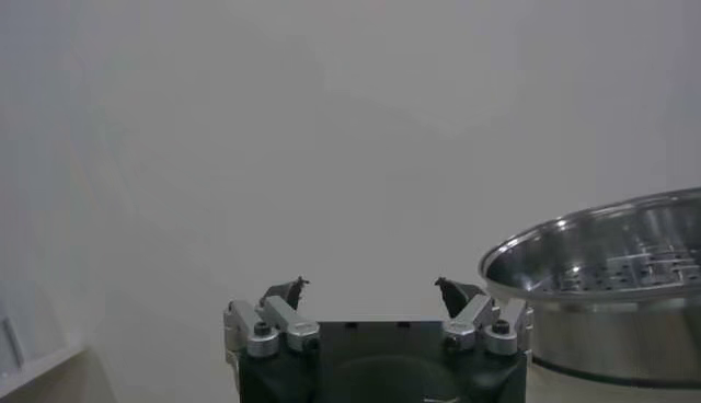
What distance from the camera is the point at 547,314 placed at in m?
0.274

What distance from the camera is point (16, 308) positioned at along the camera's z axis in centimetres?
68.5

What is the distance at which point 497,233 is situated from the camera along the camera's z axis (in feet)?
2.096

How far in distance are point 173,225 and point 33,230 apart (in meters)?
0.272

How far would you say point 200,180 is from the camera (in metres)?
0.654

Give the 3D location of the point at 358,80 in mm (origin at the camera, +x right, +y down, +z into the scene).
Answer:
(11, -213, 627)

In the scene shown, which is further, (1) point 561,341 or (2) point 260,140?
(2) point 260,140

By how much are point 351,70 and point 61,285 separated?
0.676 meters

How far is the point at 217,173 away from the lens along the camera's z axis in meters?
0.651

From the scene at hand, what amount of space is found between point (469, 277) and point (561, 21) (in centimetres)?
47.5

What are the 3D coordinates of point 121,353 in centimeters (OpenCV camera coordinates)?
(-44.5, 28.8, 68.6)

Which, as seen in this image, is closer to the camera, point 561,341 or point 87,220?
point 561,341

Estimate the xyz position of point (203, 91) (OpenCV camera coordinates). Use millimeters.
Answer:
(-267, -199, 641)

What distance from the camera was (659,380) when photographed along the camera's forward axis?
23.5 centimetres

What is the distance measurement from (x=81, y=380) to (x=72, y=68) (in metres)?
0.591

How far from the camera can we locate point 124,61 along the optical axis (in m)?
0.642

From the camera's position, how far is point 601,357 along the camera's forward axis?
25.4 cm

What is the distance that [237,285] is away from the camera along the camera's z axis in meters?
0.666

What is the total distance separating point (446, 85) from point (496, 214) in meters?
0.241

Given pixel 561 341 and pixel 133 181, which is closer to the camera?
pixel 561 341

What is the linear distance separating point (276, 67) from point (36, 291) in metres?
0.625
